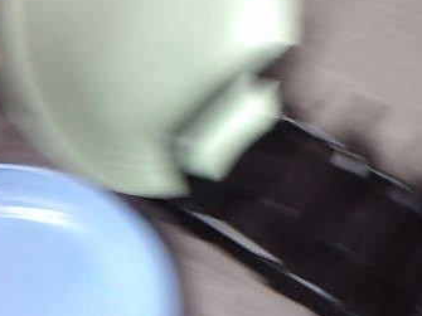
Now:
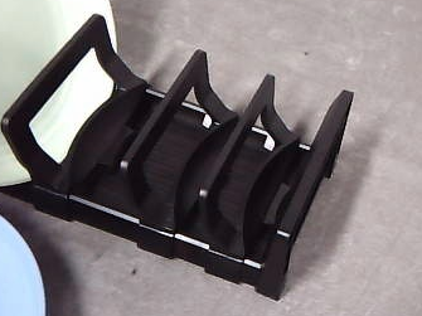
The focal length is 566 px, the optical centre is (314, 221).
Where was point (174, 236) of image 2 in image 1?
[305, 283]
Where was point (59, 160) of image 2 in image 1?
[212, 179]
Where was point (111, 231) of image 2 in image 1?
[246, 263]
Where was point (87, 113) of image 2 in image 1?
[246, 137]
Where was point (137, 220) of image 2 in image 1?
[276, 260]
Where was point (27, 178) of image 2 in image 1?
[181, 192]
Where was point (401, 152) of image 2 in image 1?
out of view
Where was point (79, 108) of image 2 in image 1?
[240, 130]
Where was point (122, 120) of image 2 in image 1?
[276, 149]
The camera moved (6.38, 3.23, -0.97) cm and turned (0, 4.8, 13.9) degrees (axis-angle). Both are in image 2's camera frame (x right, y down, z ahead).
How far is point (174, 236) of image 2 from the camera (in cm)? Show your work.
In image 1: (305, 283)
Lens distortion: small
Corrected for the turn = (305, 283) rotated by (0, -4.8, -13.9) degrees = (273, 289)
Parallax in x = 273 - 174 = 99 px
Pixels from centre = 273 - 314 = -41 px
Depth = (focal length · move right - pixels from centre · move ahead) / parallax = (566 · 6.38 - (-41) · (-0.97)) / 99 = (3611.08 - 39.77) / 99 = 3571.31 / 99 = 36.1 cm
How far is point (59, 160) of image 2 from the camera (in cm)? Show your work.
In image 1: (212, 179)
Lens distortion: small
Corrected for the turn = (212, 179) rotated by (0, -4.8, -13.9) degrees = (155, 210)
Parallax in x = 155 - 59 = 96 px
Pixels from centre = 155 - 314 = -159 px
Depth = (focal length · move right - pixels from centre · move ahead) / parallax = (566 · 6.38 - (-159) · (-0.97)) / 96 = (3611.08 - 154.23) / 96 = 3456.85 / 96 = 36.0 cm
